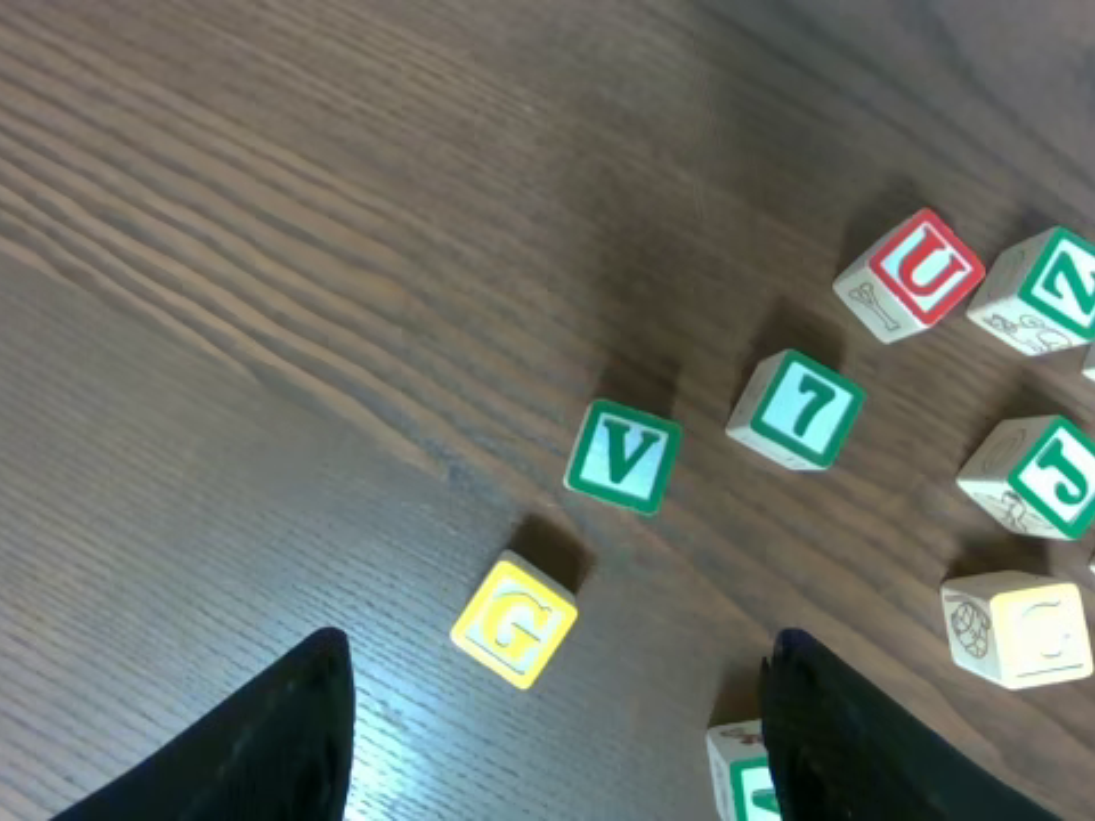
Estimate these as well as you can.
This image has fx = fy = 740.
[INFO] breadth of the yellow cube near (518, 616): 3.0 cm.
[INFO] the green-edged cube near (626, 448) width estimate: 3.0 cm.
